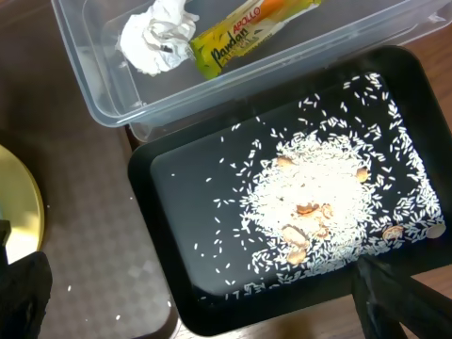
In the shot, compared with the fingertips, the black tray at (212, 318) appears lower.
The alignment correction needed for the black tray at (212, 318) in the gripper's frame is 0.013 metres to the right and 0.186 metres down.
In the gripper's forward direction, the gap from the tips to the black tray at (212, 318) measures 0.137 metres.
